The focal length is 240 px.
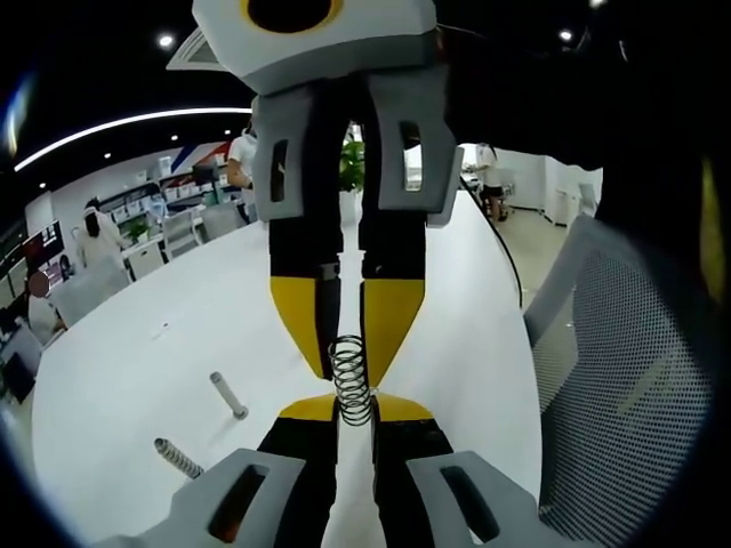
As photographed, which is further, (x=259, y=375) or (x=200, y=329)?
(x=200, y=329)

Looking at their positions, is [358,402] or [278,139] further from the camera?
[358,402]

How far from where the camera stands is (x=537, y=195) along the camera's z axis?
3.76 m

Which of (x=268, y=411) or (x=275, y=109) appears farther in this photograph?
(x=268, y=411)

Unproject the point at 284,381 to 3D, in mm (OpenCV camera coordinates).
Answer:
(-81, 106, 237)

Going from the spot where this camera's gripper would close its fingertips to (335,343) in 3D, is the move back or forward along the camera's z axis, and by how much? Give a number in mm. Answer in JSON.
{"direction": "back", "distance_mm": 18}

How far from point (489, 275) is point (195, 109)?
15.383 ft

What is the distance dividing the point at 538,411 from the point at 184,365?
1.389 feet

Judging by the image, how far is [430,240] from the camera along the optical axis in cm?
60.5

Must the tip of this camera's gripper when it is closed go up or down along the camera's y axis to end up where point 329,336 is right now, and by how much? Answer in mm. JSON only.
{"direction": "up", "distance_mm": 37}

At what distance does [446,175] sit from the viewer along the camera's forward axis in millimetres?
71

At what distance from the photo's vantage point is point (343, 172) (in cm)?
72.4

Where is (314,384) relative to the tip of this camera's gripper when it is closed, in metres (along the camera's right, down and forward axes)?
(-0.051, 0.045, 0.116)

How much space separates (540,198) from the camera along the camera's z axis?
12.243 ft

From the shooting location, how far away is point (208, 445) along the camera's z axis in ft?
0.52

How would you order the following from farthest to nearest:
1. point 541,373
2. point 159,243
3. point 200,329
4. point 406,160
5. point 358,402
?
point 159,243
point 200,329
point 541,373
point 358,402
point 406,160

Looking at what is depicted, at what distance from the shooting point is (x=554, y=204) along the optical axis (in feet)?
10.32

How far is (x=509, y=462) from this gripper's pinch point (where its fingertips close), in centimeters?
14.0

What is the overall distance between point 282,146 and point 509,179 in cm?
533.8

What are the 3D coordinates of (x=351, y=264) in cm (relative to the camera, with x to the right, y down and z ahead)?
(-1.9, -4.2, 51.3)

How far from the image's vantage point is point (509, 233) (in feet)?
10.02

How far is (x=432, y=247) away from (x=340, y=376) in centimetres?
50.8

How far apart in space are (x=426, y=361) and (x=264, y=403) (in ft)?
0.58

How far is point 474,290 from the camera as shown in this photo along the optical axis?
1.180 ft

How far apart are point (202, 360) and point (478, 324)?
37.4 centimetres

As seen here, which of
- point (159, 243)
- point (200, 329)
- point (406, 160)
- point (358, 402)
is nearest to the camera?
point (406, 160)

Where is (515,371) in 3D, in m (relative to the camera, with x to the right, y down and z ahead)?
(0.163, 0.092, 0.203)
